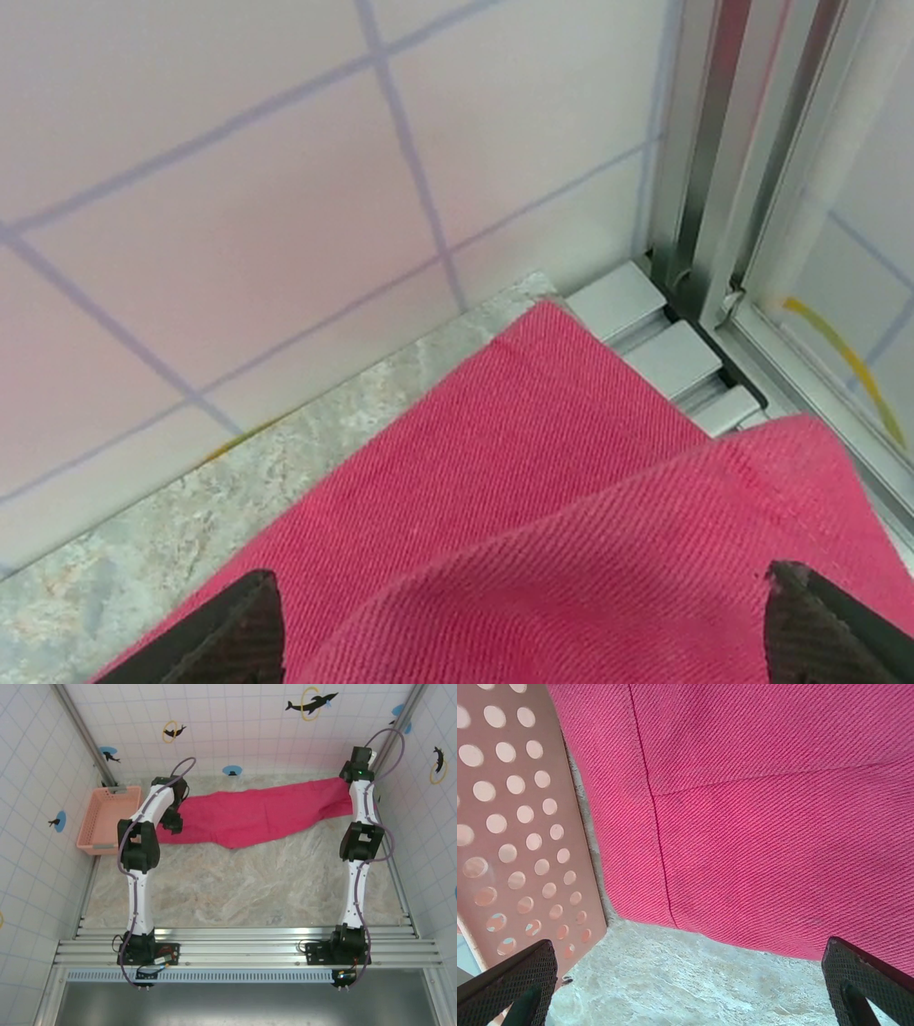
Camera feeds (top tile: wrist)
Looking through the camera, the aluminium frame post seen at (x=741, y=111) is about 18.3 cm away.
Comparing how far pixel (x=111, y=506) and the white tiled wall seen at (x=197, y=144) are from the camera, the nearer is the white tiled wall seen at (x=197, y=144).
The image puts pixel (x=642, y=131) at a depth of 20.7 cm.
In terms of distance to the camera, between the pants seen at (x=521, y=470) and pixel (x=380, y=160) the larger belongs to the pants seen at (x=521, y=470).
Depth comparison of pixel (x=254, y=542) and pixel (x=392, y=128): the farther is pixel (x=254, y=542).
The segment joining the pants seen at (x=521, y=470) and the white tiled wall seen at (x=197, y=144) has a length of 11.1 cm.
